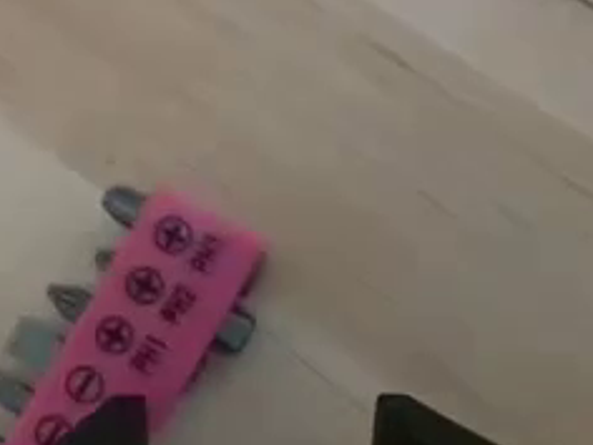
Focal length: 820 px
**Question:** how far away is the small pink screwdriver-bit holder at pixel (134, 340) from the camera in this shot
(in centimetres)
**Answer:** 11.1 centimetres

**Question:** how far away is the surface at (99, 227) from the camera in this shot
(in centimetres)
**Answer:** 11.9 centimetres

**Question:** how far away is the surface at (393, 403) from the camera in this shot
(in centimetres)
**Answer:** 10.4 centimetres

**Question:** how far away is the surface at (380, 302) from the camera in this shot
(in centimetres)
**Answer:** 11.8 centimetres

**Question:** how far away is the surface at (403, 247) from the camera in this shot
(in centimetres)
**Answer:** 11.9 centimetres

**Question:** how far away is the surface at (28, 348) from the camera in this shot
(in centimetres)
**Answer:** 11.7 centimetres

